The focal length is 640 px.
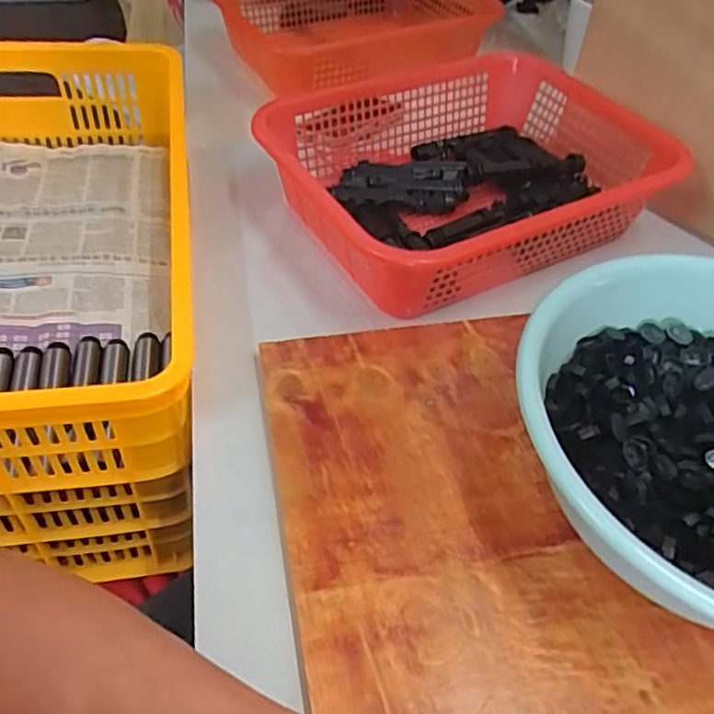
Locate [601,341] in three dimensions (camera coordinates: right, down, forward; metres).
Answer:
(0.193, -0.012, 0.507)

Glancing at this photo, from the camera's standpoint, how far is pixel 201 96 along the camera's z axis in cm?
98.3

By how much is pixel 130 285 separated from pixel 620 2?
608 mm

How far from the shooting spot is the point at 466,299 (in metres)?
0.622

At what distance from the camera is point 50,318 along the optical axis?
67.6 cm

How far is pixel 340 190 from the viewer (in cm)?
69.4

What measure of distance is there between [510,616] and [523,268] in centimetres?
35.5

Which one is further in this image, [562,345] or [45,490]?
[45,490]

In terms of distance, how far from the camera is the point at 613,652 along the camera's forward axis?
398 mm

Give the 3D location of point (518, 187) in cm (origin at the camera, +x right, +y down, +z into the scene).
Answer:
(18.2, -19.1, 72.2)

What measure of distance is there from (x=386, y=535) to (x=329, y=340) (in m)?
0.185

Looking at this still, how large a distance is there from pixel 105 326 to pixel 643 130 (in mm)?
602

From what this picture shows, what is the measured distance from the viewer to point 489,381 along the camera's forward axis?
1.765ft

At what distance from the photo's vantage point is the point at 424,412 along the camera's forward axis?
51.4 centimetres

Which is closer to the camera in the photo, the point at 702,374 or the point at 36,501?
the point at 702,374

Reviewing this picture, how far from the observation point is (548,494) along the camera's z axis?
0.469 metres

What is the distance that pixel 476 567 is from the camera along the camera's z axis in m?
0.429

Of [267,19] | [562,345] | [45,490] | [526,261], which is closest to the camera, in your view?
[562,345]

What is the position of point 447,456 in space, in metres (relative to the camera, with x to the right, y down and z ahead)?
(0.069, 0.076, 0.490)

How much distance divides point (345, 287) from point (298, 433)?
193 millimetres

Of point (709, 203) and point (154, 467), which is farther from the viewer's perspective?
point (709, 203)

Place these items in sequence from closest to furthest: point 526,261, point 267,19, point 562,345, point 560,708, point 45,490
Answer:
point 560,708, point 562,345, point 45,490, point 526,261, point 267,19

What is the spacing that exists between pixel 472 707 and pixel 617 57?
25.85 inches
